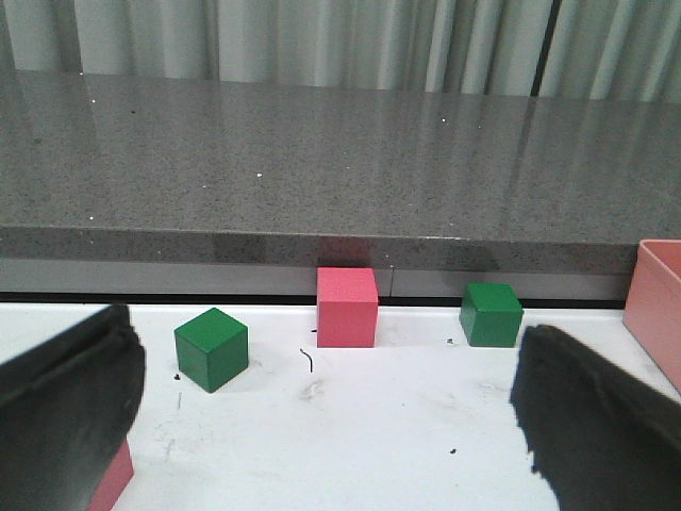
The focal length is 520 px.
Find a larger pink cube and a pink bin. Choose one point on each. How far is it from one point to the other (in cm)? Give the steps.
Larger pink cube: at (346, 290), depth ≈ 52.2 cm
Pink bin: at (653, 300), depth ≈ 53.5 cm
Gap across the image ≈ 31.3 cm
Depth gap = 53.5 − 52.2 = 1.3 cm
Distance = √(gap across the image² + depth gap²) = √(31.3² + 1.3²) = 31.3 cm
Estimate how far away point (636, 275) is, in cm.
56.4
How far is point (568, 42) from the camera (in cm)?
109.6
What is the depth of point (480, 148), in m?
0.81
